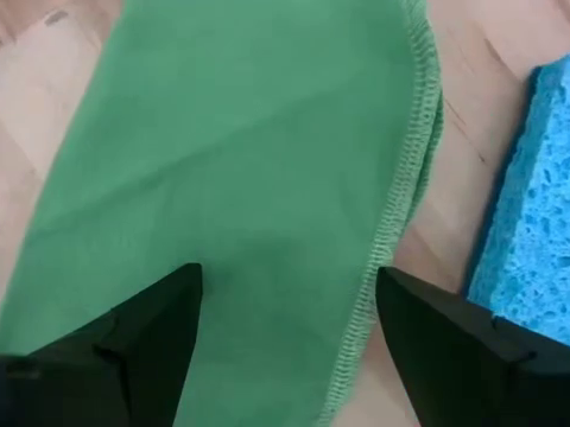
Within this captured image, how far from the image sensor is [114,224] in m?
0.11

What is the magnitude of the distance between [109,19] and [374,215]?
3.77 inches

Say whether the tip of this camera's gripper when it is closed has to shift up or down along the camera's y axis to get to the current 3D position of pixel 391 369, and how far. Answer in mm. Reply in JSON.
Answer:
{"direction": "down", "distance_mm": 28}

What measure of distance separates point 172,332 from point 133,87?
7.0 cm

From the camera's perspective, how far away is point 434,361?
8.0cm

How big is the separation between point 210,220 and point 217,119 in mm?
29

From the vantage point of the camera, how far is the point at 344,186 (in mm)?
114

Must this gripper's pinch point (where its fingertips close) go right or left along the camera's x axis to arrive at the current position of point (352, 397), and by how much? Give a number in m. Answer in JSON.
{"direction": "right", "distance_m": 0.018}

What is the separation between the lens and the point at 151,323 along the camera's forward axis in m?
0.07

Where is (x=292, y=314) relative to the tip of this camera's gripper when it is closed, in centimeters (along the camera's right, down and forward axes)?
(0.1, 1.0, 0.2)

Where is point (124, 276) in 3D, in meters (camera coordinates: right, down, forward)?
(-0.046, 0.018, 0.107)

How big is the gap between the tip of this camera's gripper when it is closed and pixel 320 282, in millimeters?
9

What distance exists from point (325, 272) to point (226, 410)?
0.162 feet

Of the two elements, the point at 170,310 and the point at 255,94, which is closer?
the point at 170,310

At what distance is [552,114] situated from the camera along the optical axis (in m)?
0.11

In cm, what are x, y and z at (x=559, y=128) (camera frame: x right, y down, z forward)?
(7.2, -2.2, 10.8)

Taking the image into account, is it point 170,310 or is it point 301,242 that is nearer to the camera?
point 170,310

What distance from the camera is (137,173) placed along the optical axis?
0.351 feet

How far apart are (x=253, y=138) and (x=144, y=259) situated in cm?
4.7

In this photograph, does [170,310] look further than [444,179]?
No

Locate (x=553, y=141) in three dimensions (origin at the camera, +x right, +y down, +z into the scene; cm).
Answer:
(7.0, -1.9, 10.7)

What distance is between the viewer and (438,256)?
0.12 meters

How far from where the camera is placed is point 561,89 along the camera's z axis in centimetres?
10.9

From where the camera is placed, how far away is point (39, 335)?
10.4 centimetres

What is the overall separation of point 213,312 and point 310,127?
0.06 metres
